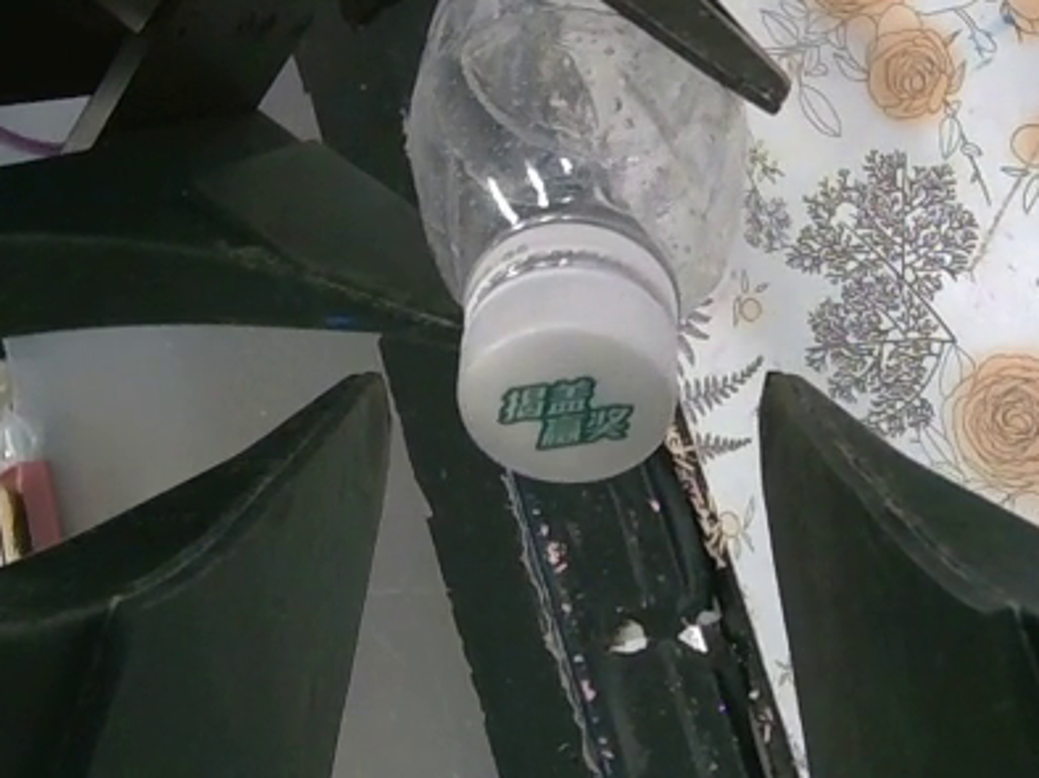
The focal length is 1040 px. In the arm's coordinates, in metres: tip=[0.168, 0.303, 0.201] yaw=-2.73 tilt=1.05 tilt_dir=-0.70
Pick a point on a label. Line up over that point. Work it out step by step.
Label: at (568, 410)
Going straight down, the gripper lands at: (574, 395)
Gap right in the picture ≈ 0.006 m
Gap up in the picture ≈ -0.001 m
Picture right, in the arm's axes = (cos(yaw), sin(yaw)) = (cos(-2.73), sin(-2.73)) = (-0.916, -0.400)
Picture up, in the arm's axes = (-sin(yaw), cos(yaw)) = (0.400, -0.916)
Move = gap right × picture right + gap up × picture up = 0.006 × (-0.916, -0.400) + (-0.001) × (0.400, -0.916) = (-0.006, -0.001) m
Goal = tip + move = (0.168, 0.303) + (-0.006, -0.001) = (0.162, 0.302) m
Distance to move = √((-0.006)² + (-0.001)²) = 0.006 m
Lined up already (within 0.02 m)? 0.006 < 0.02, so yes
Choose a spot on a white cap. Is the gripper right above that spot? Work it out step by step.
White cap: at (568, 354)
Going straight down, the gripper lands at: (574, 395)
Gap right in the picture ≈ 0.009 m
Gap up in the picture ≈ 0.007 m
Picture right, in the arm's axes = (cos(yaw), sin(yaw)) = (cos(-2.73), sin(-2.73)) = (-0.916, -0.400)
Picture up, in the arm's axes = (-sin(yaw), cos(yaw)) = (0.400, -0.916)
Move = gap right × picture right + gap up × picture up = 0.009 × (-0.916, -0.400) + 0.007 × (0.400, -0.916) = (-0.005, -0.010) m
Goal = tip + move = (0.168, 0.303) + (-0.005, -0.010) = (0.163, 0.293) m
Distance to move = √((-0.005)² + (-0.010)²) = 0.011 m
Lined up (within 0.02 m)? 0.011 < 0.02, so yes
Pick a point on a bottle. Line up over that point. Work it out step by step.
Bottle: at (578, 159)
Going straight down, the gripper lands at: (574, 395)
Gap right in the picture ≈ -0.004 m
Gap up in the picture ≈ 0.035 m
Picture right, in the arm's axes = (cos(yaw), sin(yaw)) = (cos(-2.73), sin(-2.73)) = (-0.916, -0.400)
Picture up, in the arm's axes = (-sin(yaw), cos(yaw)) = (0.400, -0.916)
Move = gap right × picture right + gap up × picture up = -0.004 × (-0.916, -0.400) + 0.035 × (0.400, -0.916) = (0.018, -0.030) m
Goal = tip + move = (0.168, 0.303) + (0.018, -0.030) = (0.186, 0.273) m
Distance to move = √(0.018² + (-0.030)²) = 0.035 m
Lined up already (within 0.02 m)? 0.035 ≥ 0.02, so no
